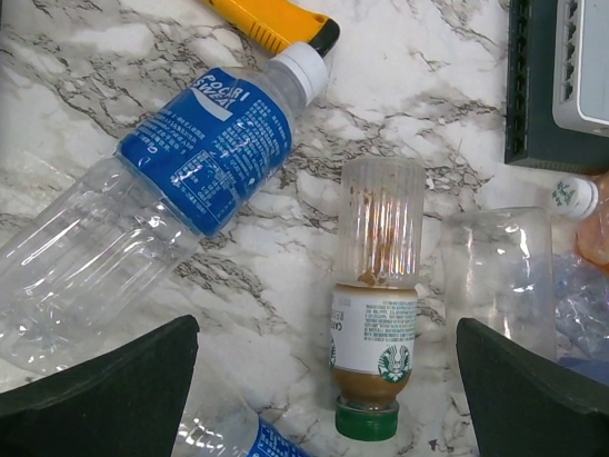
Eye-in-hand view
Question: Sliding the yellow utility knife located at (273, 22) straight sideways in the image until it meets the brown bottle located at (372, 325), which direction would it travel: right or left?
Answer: Right

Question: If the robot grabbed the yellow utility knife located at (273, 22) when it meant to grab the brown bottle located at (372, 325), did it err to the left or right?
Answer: Left

